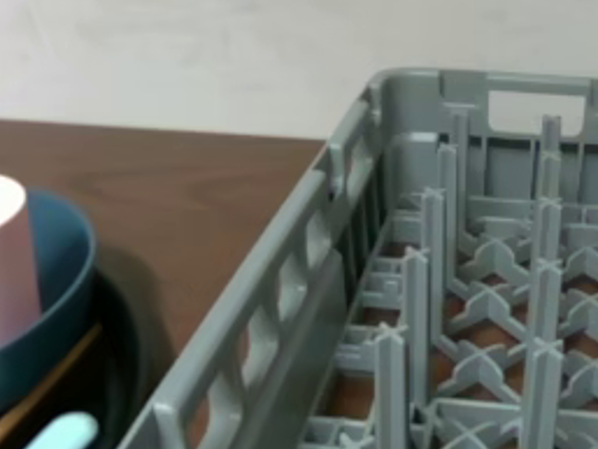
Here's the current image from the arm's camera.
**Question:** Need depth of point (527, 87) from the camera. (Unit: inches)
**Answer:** 18 in

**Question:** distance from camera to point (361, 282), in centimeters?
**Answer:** 40 cm

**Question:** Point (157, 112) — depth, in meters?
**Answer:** 0.66 m

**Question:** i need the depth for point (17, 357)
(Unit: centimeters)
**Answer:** 34 cm

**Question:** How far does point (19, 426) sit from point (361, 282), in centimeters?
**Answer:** 17 cm

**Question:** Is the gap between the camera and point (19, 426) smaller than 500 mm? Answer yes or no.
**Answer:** yes

